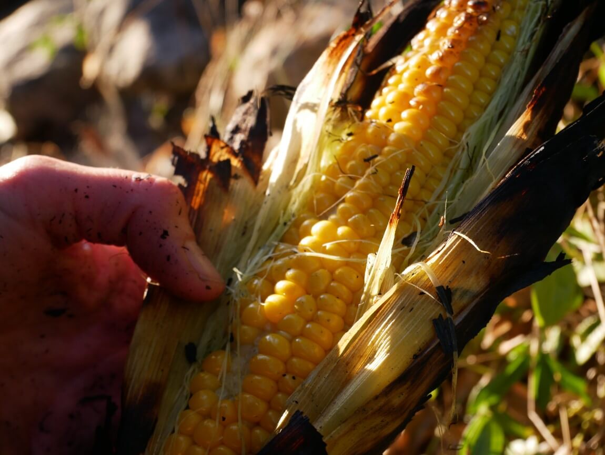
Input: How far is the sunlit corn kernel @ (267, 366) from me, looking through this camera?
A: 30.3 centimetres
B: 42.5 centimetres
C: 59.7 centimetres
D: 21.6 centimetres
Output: D
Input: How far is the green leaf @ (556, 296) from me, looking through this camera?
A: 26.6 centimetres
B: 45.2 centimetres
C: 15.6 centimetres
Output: A
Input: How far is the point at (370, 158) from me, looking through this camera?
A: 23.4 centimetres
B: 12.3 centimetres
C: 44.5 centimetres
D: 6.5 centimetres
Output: A
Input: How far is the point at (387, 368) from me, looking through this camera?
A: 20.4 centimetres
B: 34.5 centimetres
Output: A
